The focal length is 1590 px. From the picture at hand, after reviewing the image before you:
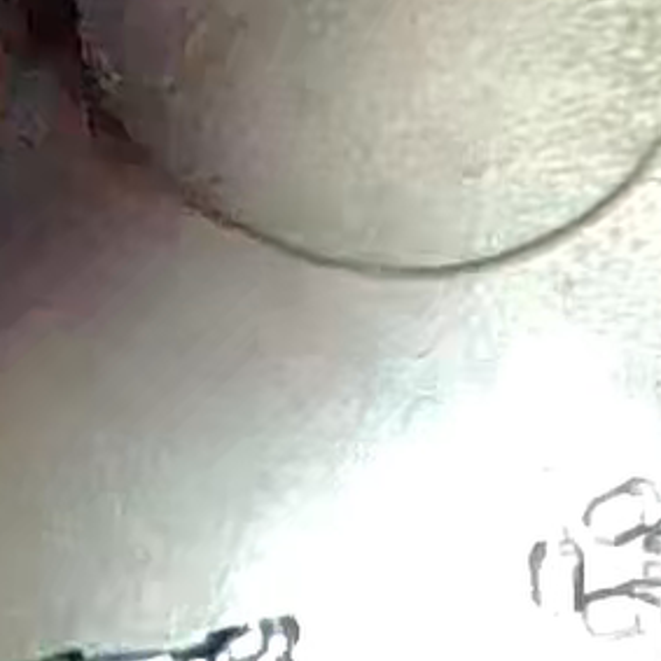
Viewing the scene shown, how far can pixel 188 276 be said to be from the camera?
65.6cm

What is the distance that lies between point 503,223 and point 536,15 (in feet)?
0.280

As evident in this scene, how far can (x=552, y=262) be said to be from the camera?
633 millimetres

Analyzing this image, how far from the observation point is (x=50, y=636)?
0.630 metres

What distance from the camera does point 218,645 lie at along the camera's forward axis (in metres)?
0.612

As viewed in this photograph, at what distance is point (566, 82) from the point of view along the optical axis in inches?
25.32

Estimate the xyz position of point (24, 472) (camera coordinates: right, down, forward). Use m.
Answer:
(-0.122, 0.058, 0.650)

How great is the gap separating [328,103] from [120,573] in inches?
8.11

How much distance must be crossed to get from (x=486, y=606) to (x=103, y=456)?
16.4 centimetres

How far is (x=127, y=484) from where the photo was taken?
2.105 ft

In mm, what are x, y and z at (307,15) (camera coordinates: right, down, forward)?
(-9, -127, 667)

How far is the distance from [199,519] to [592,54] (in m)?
0.242

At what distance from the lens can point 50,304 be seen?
66.0 cm

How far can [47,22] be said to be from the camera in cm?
67.3

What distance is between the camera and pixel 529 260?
2.080 ft

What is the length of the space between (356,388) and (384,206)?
2.90 inches

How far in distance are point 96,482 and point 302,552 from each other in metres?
0.087

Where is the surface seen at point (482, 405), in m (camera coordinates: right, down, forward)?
(0.060, 0.029, 0.629)
